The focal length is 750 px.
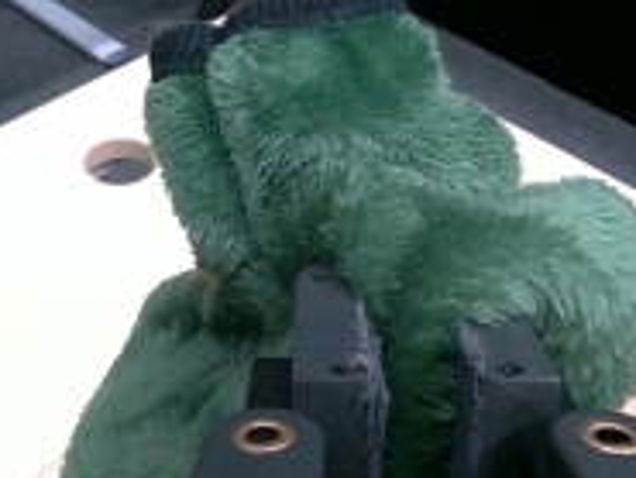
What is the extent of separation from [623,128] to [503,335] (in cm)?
150.1

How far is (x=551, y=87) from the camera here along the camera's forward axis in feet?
5.038

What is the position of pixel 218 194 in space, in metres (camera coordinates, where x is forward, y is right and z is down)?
(0.130, -0.017, -0.008)

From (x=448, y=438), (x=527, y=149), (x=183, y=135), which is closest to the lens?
(x=448, y=438)

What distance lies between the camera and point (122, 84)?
0.579 meters

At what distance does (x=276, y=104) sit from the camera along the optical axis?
126 mm

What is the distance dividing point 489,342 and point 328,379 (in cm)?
1.9

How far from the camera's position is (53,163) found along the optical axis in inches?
20.00

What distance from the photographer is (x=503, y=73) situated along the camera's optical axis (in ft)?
5.362

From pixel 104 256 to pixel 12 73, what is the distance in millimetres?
1421

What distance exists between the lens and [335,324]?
0.089 metres

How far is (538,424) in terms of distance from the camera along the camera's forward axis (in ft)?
0.254

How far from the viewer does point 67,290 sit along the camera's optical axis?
1.427ft

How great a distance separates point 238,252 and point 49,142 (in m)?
0.437

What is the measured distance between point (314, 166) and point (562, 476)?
2.52 inches

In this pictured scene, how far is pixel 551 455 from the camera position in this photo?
0.226 ft

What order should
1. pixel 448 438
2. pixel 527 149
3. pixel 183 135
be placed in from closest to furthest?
pixel 448 438, pixel 183 135, pixel 527 149

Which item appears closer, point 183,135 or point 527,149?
point 183,135

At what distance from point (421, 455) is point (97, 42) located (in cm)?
183.0

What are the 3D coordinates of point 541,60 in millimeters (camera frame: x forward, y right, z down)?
(1442, 430, -343)

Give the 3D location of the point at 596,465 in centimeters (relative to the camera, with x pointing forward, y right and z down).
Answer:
(6.6, 2.5, 2.0)

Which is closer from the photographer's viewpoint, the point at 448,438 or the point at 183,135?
the point at 448,438
